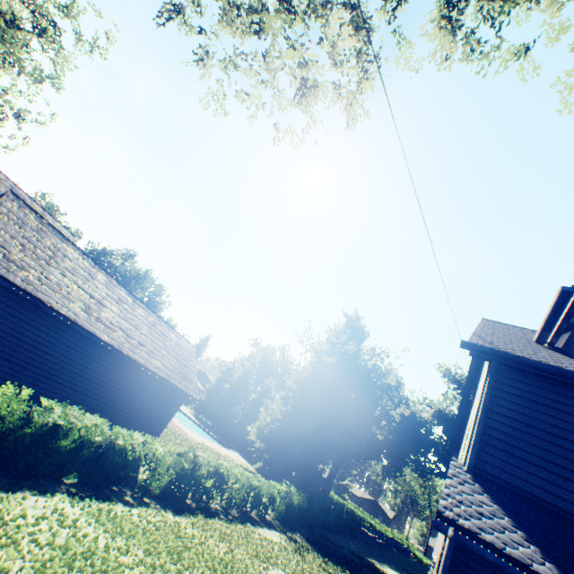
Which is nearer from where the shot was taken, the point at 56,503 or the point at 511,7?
the point at 511,7

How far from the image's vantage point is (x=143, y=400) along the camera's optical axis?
42.9 ft

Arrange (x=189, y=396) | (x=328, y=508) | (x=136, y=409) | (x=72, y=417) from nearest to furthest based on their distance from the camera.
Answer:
(x=72, y=417) < (x=136, y=409) < (x=189, y=396) < (x=328, y=508)

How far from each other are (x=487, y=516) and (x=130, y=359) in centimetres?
1226

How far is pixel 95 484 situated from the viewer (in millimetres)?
8656

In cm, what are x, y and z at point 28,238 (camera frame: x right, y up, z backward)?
(-886, 167, -983)

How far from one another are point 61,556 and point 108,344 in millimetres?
7176

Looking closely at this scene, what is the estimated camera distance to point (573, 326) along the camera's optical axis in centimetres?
764

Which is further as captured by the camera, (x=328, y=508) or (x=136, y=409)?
(x=328, y=508)

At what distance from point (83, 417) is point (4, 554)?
14.8 ft

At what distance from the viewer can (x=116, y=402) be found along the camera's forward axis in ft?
39.7

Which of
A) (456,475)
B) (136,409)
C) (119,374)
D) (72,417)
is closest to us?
(456,475)

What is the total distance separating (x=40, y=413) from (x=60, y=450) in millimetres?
1480

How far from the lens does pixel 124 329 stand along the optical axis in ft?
40.5

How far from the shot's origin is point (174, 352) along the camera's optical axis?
15391mm

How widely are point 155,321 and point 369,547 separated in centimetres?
4042

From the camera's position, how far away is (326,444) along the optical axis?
117 ft

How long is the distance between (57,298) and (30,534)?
6.88 metres

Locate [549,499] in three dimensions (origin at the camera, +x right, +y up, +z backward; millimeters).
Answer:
(4427, -3580, -4844)

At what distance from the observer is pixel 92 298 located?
11.4 meters

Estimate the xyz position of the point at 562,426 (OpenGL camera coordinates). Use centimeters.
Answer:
(515, -261, -536)

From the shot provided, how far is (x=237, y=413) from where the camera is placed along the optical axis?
52.9 meters

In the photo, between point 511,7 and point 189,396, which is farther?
point 189,396
